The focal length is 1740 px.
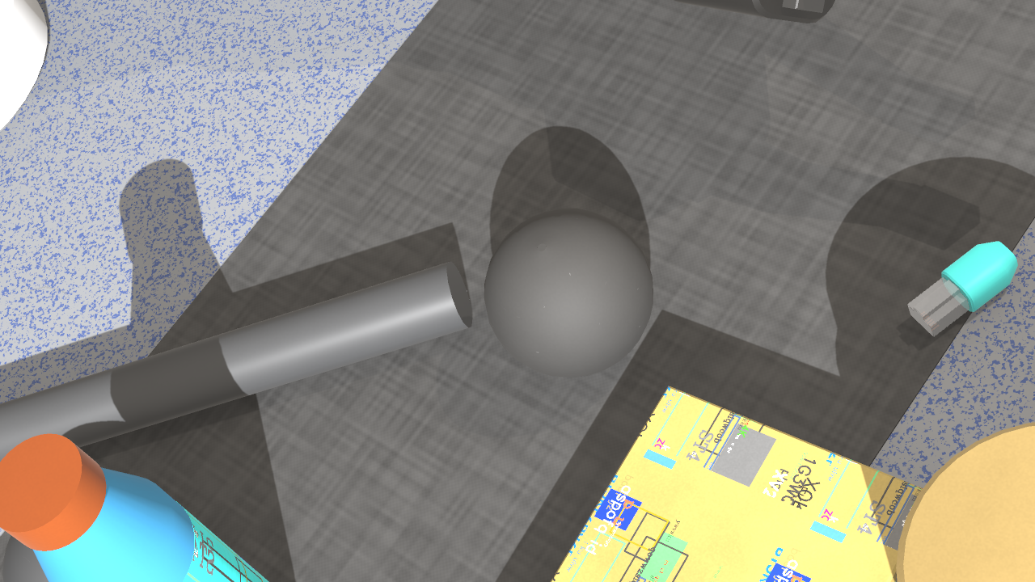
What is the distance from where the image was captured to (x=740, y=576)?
1.648 feet

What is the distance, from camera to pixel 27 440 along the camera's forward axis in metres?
0.49

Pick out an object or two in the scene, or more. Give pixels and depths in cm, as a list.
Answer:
- plug [965, 286]: 55.3 cm

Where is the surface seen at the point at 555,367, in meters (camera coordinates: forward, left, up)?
(0.571, -0.013, -0.025)

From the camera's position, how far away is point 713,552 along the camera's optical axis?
1.670 ft

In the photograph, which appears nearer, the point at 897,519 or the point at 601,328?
the point at 897,519

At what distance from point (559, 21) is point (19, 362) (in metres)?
0.25

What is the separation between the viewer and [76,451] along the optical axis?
1.585 feet

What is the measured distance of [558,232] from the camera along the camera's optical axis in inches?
22.22

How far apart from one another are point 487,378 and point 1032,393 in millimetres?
184

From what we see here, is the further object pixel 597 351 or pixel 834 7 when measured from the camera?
pixel 834 7

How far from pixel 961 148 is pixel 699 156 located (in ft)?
0.31

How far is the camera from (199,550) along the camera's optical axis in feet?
1.71

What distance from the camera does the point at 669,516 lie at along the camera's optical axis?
20.47 inches

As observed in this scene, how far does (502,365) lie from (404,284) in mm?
45

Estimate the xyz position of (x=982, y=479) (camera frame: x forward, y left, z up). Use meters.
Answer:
(0.415, -0.111, -0.045)

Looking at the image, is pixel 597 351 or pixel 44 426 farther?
pixel 44 426

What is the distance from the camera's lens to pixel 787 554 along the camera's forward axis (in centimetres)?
50.1
